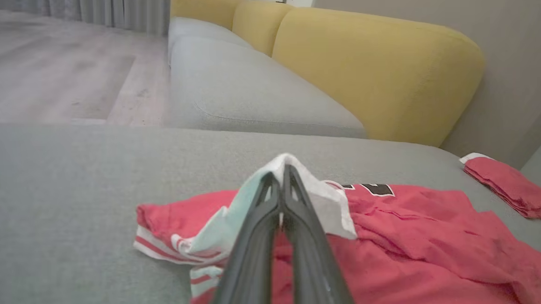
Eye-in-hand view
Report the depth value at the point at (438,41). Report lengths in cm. 60.7 cm.
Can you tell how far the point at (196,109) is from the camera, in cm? 53.9 cm.
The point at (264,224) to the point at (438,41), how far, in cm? 78.6 cm.
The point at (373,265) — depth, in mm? 171 mm.
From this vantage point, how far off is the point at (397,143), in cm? 55.0 cm.
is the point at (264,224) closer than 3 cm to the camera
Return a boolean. False
